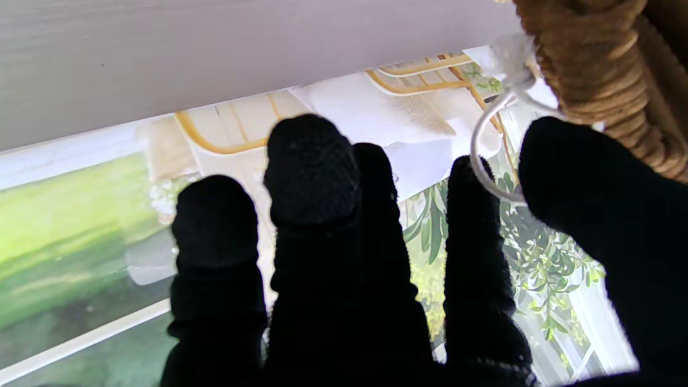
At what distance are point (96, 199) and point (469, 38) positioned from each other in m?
0.586

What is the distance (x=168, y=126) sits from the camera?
43.4 centimetres

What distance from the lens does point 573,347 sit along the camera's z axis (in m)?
0.630

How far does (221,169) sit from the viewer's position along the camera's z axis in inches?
17.31

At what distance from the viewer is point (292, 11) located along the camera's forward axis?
1.054 feet

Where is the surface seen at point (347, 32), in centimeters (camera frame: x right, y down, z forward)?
(0.4, -18.7, 39.7)

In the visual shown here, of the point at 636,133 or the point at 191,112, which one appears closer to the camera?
the point at 636,133

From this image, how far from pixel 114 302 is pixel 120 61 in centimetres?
23.4

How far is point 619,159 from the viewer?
0.064 metres

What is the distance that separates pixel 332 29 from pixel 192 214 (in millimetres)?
351

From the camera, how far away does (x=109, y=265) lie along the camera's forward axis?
1.235 ft

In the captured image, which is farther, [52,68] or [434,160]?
[434,160]

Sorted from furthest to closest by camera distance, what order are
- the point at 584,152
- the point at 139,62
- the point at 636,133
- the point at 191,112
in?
the point at 191,112 > the point at 139,62 > the point at 636,133 > the point at 584,152

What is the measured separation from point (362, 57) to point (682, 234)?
18.71 inches

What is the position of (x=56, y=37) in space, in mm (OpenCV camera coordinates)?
(-199, -109, 249)

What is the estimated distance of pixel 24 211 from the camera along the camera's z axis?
0.370m

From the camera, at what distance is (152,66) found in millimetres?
325

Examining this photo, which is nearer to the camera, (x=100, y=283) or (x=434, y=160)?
(x=100, y=283)

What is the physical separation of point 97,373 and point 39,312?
7.9 centimetres

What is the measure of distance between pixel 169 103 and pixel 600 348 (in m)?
0.840

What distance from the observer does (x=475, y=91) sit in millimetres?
624

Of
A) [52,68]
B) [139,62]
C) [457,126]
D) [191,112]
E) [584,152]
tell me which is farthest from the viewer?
[457,126]

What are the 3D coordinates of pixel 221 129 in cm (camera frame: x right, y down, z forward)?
(-15.5, -8.2, 45.3)
